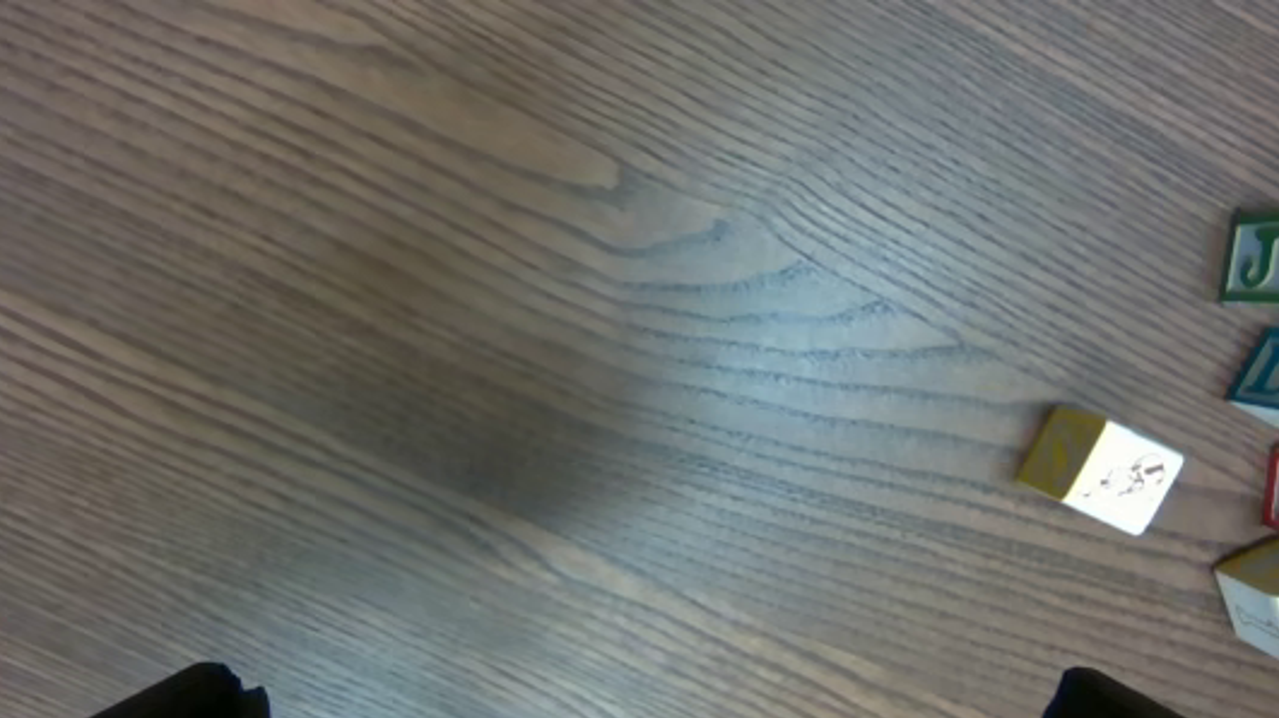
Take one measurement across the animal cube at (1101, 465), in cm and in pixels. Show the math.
Real size ≈ 3.0 cm
Edge pixels: (1079, 510), (1121, 426)
Size in pixels = √((1121 − 1079)² + (510 − 426)²) = 94 px
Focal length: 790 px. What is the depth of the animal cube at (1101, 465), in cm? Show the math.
Depth = focal length × real size / size in pixels = 790 × 3.0 / 94 = 25.2 cm
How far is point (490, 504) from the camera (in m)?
0.273
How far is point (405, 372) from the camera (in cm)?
26.3
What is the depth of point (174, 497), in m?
0.265
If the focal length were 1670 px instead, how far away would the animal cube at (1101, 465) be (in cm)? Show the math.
Depth = focal length × real size / size in pixels = 1670 × 3.0 / 94 = 53.3 cm
